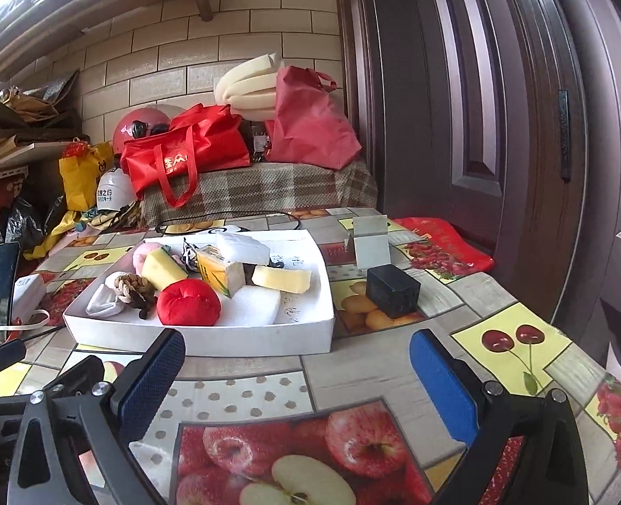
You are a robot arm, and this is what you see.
Tell me the distance from the camera to the red plush cushion. Report lengths in cm.
22.9cm

Does the photo show a black block?
yes

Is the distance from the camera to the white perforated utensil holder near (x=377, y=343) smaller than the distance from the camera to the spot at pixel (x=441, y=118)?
not in the image

